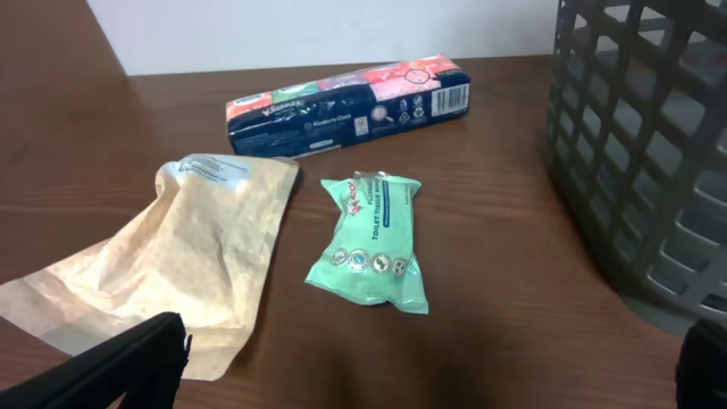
Say the depth of point 573,158. Give it in millimeters. Answer: 286 mm
Which one is less deep in the scene, point 324,181 or point 122,164? Answer: point 324,181
Does the gap between the lens and point 707,152 exceed 340 mm? Answer: no
Give me the range from the camera to point 341,36. Give it in millimeters. Answer: 572 mm
How far is it from point 324,181 over to point 341,36, in millimeters? Answer: 356 mm
